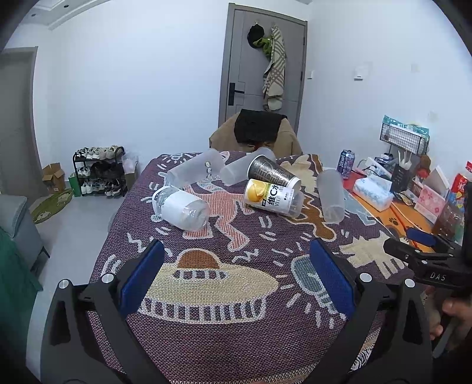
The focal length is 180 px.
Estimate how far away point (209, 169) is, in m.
0.51
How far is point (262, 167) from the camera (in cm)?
48.7
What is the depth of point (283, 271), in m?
0.27
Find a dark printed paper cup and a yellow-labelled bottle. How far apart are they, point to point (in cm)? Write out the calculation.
Dark printed paper cup: at (273, 174), depth ≈ 46.8 cm
Yellow-labelled bottle: at (273, 199), depth ≈ 38.5 cm
Offset across the image ≈ 6.3 cm
Depth offset = 46.8 - 38.5 = 8.3 cm
Distance = √(offset across the image² + depth offset²) = √(6.3² + 8.3²) = 10.4 cm
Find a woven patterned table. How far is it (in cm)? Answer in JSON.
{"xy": [224, 334], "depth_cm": 17.4}
